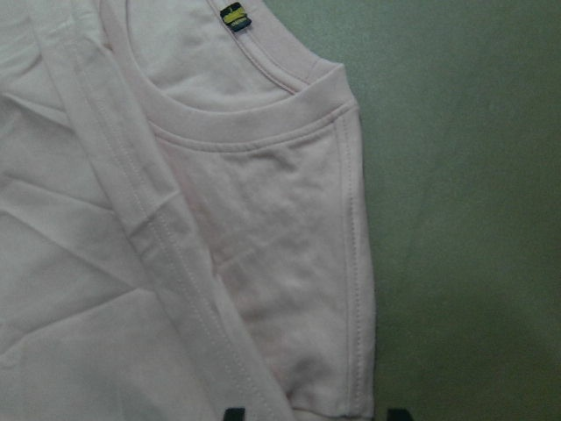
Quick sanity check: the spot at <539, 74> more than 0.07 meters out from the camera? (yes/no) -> Yes.
